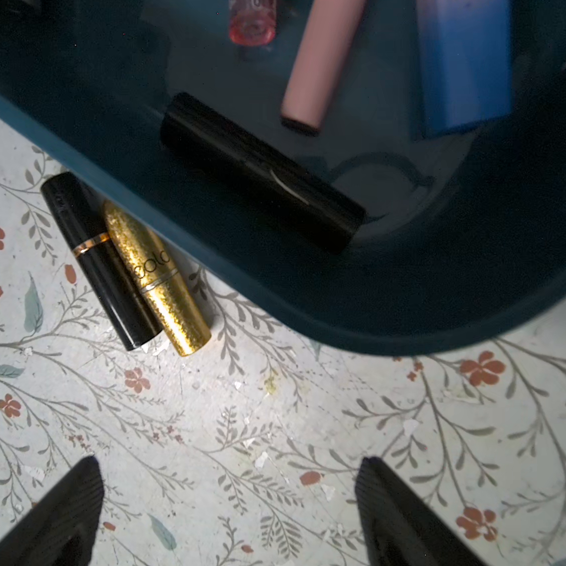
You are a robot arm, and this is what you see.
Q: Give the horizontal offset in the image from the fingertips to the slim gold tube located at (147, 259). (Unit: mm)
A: Around 38 millimeters left.
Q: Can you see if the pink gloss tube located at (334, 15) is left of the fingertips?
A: No
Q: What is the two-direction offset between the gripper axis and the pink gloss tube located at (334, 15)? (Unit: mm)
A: Move the gripper 31 millimeters right and 112 millimeters up.
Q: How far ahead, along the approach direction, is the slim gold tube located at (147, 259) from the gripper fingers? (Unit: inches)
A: 2.8 inches from the fingertips.
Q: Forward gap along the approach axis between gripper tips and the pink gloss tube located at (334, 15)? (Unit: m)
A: About 0.069 meters, forward only.
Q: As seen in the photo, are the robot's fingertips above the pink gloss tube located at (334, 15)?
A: No.
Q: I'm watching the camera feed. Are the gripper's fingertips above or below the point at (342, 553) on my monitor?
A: In the photo, the gripper's fingertips are above the point at (342, 553).
